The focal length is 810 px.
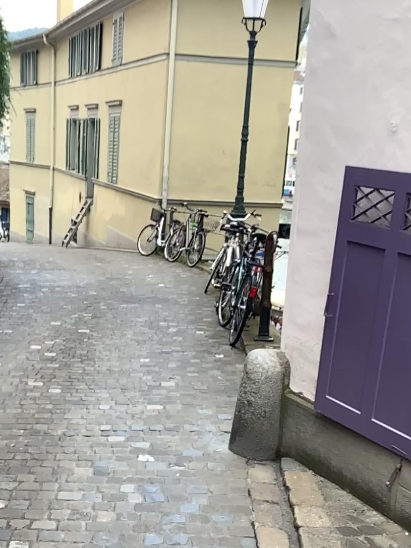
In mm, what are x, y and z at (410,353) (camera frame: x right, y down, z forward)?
(841, 328, 3351)

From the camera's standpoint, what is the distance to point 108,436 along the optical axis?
14.4 feet

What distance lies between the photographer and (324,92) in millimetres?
3824

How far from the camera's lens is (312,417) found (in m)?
3.92

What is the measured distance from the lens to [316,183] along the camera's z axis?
3900 mm

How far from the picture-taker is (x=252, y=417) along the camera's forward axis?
4.29m

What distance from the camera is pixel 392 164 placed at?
3.47 metres

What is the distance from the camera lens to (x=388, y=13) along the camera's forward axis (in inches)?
136

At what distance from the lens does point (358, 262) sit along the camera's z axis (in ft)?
11.8

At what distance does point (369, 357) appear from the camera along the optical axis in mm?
3553
